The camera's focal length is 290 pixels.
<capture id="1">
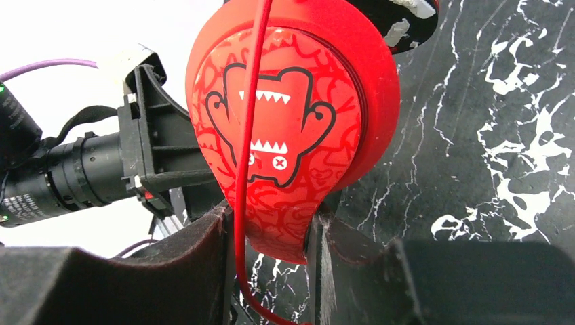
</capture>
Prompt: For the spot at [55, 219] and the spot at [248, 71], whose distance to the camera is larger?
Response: spot at [55, 219]

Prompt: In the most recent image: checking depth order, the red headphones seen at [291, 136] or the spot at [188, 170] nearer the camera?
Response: red headphones seen at [291, 136]

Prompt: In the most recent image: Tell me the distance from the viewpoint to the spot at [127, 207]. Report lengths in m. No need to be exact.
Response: 0.66

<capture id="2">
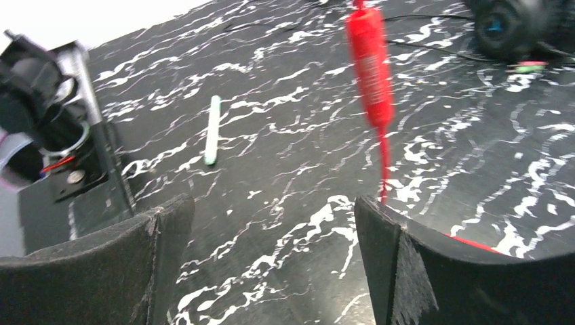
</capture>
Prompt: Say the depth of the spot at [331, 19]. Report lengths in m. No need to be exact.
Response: 0.55

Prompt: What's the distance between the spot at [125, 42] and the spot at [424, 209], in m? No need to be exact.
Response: 0.63

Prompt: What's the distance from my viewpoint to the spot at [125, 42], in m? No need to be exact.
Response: 0.59

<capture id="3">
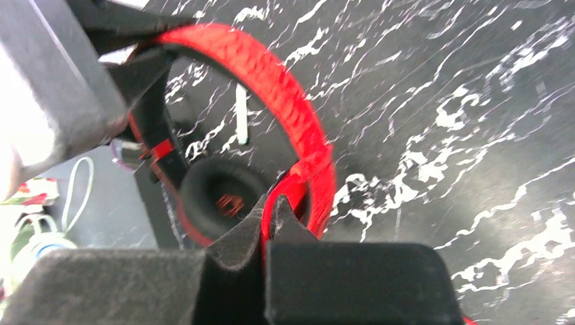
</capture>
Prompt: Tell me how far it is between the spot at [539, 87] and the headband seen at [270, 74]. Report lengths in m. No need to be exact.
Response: 0.25

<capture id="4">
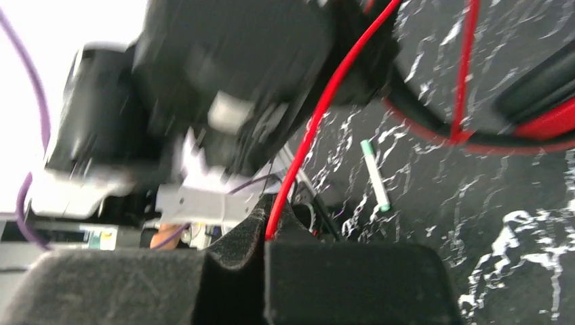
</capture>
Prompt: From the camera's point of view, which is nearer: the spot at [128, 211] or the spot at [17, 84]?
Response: spot at [128, 211]

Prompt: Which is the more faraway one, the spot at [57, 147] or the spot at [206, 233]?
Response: spot at [206, 233]

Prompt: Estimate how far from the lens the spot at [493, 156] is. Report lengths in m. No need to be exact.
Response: 0.30

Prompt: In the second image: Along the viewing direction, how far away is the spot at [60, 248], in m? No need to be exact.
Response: 0.08

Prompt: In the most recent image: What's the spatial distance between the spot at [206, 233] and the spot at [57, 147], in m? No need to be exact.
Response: 1.44

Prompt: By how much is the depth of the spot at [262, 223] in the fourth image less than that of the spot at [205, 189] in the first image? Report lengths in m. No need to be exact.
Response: 0.13

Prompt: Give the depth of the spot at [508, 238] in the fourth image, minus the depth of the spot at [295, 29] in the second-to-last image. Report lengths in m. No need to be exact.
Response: -0.12

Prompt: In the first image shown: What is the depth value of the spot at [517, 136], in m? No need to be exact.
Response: 0.19

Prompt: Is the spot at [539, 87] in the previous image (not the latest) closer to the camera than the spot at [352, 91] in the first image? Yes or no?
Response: no

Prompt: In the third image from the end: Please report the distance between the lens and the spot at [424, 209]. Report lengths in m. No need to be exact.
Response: 0.31

